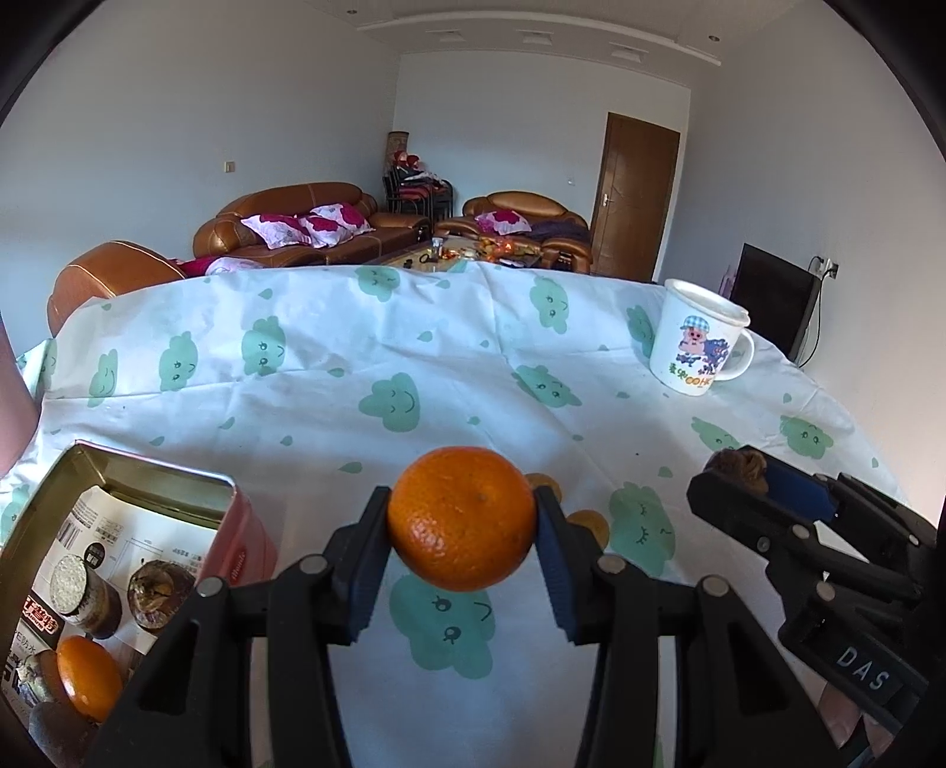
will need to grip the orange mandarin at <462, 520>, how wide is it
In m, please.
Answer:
It measures about 0.043 m.
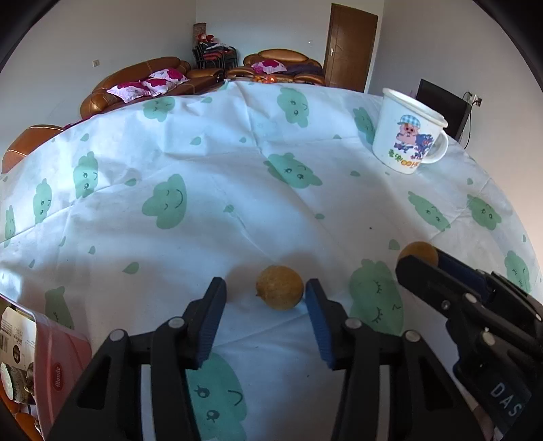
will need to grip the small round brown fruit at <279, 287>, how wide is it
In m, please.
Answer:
It measures about 0.026 m.
